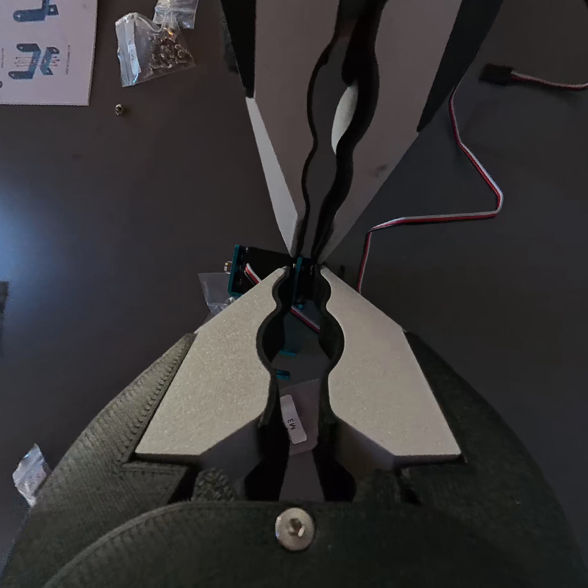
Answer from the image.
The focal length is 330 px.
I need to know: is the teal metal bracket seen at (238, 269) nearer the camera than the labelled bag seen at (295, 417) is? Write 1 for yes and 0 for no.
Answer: 1
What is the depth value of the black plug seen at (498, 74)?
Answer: 173 millimeters.
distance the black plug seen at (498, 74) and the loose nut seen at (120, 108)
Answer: About 246 millimeters.
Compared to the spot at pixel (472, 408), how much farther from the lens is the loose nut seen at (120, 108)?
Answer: Around 175 millimeters, I think.
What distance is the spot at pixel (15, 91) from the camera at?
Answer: Estimated at 277 millimeters.
